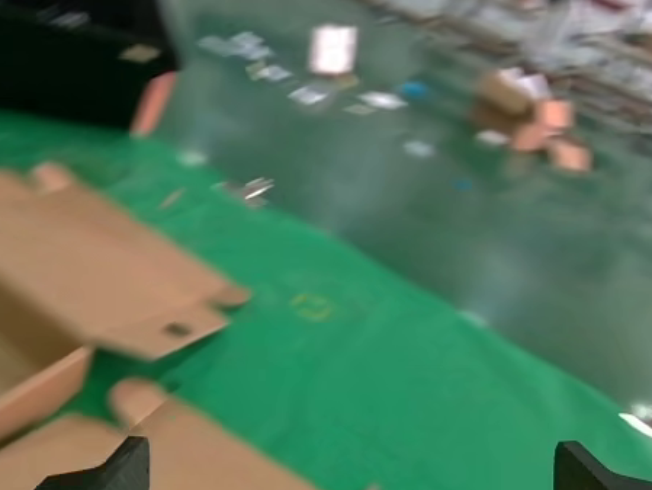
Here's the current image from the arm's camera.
Operator: Tell me whether the spot at (389, 121) is closer to the camera than the spot at (478, 255). Return a boolean.
Robot: False
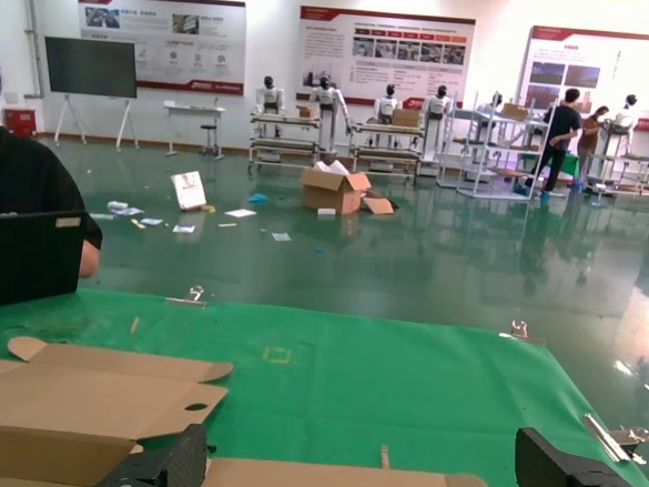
Operator: Tell me whether the spot at (355, 296) is closer to the camera than the lid located at (334, 483). Return a boolean.
Robot: False
